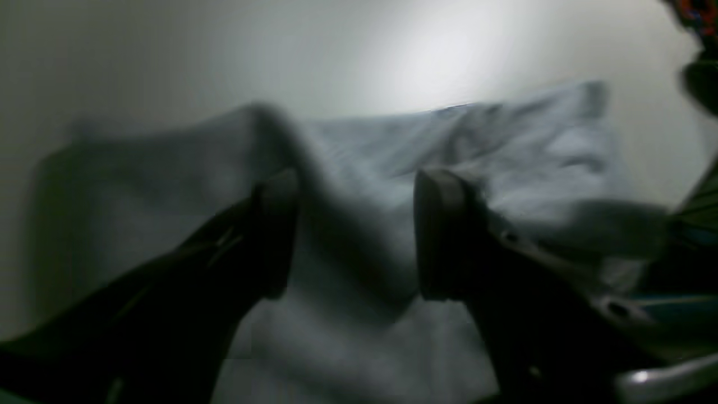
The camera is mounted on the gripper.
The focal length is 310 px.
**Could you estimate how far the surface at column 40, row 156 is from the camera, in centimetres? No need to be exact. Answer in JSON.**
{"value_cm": 17}

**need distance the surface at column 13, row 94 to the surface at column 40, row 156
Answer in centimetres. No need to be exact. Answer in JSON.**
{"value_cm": 4}

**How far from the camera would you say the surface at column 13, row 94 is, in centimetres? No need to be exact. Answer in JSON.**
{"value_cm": 17}

